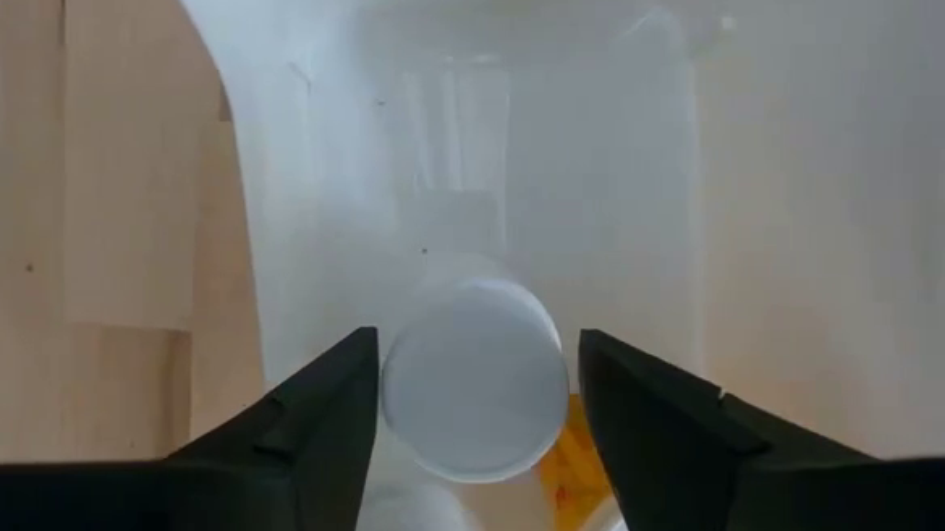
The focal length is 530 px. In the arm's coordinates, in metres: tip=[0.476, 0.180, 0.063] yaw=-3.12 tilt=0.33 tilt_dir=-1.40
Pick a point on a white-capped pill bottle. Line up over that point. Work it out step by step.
White-capped pill bottle: pixel (474, 381)
Going straight down, the gripper lands at: (486, 348)
Error right in the picture ≈ -0.003 m
Error up in the picture ≈ -0.003 m
Picture right, in the arm's axes = (cos(yaw), sin(yaw)) = (cos(-3.12), sin(-3.12)) = (-1.000, -0.022)
Picture up, in the arm's axes = (-sin(yaw), cos(yaw)) = (0.022, -1.000)
Move = error right × picture right + error up × picture up = -0.003 × (-1.000, -0.022) + (-0.003) × (0.022, -1.000) = (0.003, 0.003) m
Target = tip + move = (0.476, 0.180) + (0.003, 0.003) = (0.479, 0.183) m
Length of the move = √(0.003² + 0.003²) = 0.004 m
Lined up before moving (within 0.02 m)? 0.004 < 0.02, so yes
